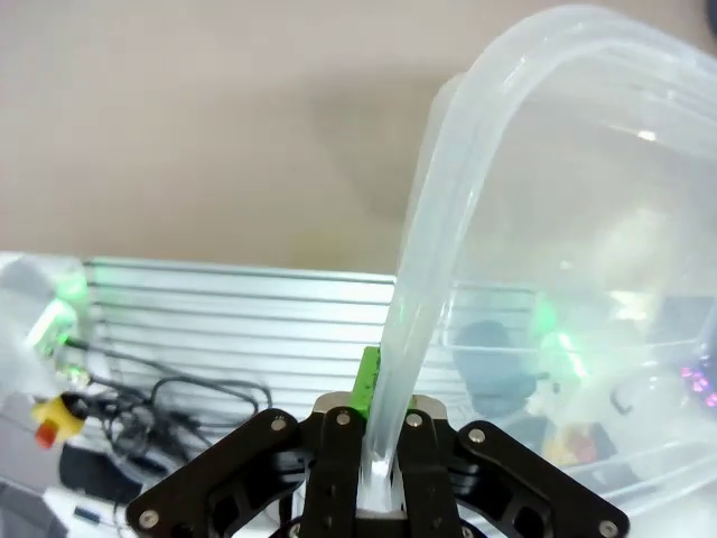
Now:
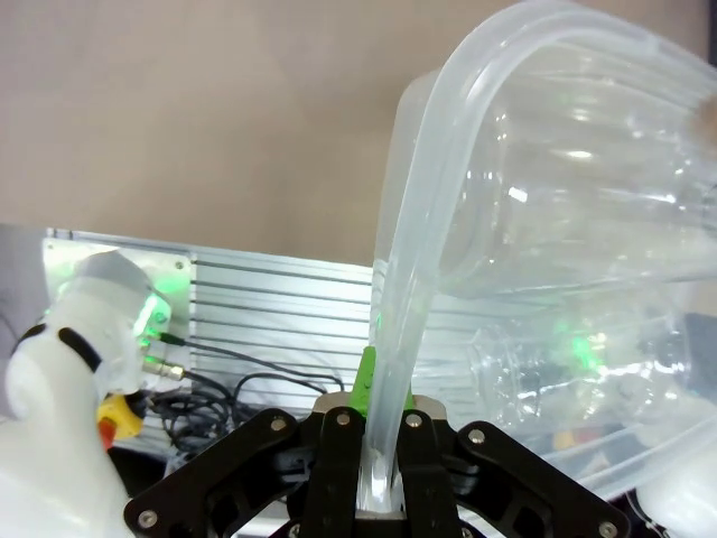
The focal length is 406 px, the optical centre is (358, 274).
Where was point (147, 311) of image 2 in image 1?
[48, 316]
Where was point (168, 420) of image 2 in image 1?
[106, 421]
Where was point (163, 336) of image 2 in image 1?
[68, 341]
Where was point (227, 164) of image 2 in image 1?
[32, 166]
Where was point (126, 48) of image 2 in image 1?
out of view
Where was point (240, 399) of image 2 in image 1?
[159, 403]
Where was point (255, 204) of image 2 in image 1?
[63, 205]
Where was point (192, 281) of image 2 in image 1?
[89, 283]
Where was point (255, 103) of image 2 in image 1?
[42, 96]
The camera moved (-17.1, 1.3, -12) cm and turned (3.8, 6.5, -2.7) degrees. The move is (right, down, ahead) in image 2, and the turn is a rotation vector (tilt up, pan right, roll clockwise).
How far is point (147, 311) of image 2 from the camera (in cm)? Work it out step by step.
In image 1: (48, 316)
Lens distortion: too large to triangulate
Estimated depth ≈ 48.3 cm
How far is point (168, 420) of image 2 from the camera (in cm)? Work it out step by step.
In image 1: (106, 421)
Lens distortion: too large to triangulate
Estimated depth ≈ 60.1 cm
